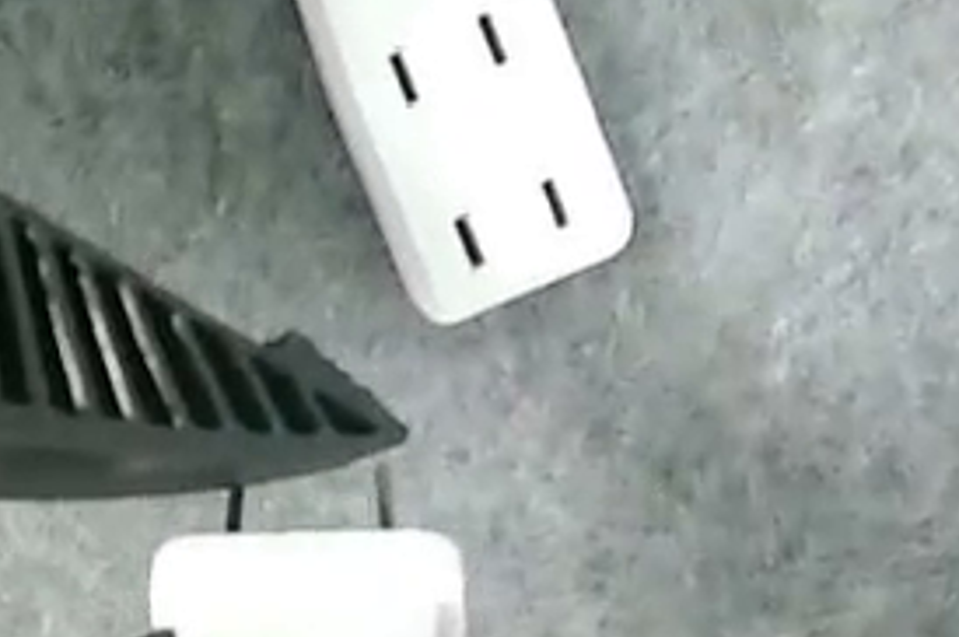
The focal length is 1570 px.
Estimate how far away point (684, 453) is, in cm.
23.0
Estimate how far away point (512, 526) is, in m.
0.231
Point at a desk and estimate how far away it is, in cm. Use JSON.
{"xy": [932, 302], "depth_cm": 22.7}
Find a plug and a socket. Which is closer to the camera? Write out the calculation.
Plug: at (309, 617), depth ≈ 12.4 cm
Socket: at (460, 92), depth ≈ 19.6 cm
Comparison: 12.4 < 19.6
Closer to the camera: plug
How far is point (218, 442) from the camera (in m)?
0.114
